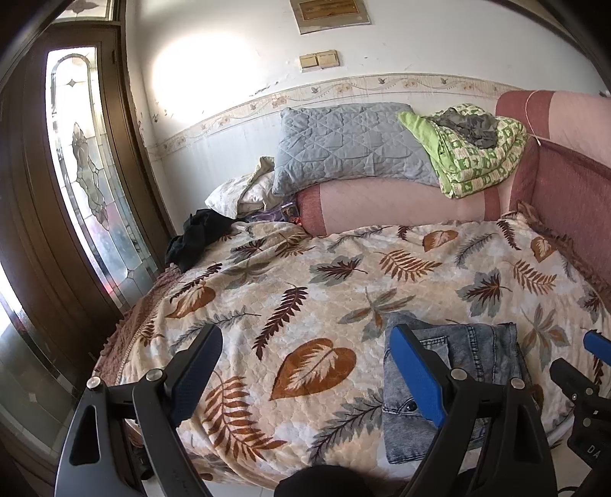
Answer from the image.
**Question:** What is the true 3D distance from point (414, 387) to point (176, 210)? (in cm) A rough figure will do. Digits only.
**Answer:** 151

**Question:** What is the true 3D distance from point (181, 140) to point (323, 440)? (in cm) A rough figure will do. Digits only.
**Answer:** 141

**Question:** What is the true 3D distance from point (316, 403) to point (134, 267)? (in cm) A rough figure will do. Digits only.
**Answer:** 115

**Question:** In this picture, how far from the camera is point (323, 440)? (in cm) A rough figure will do. Digits only.
**Answer:** 26

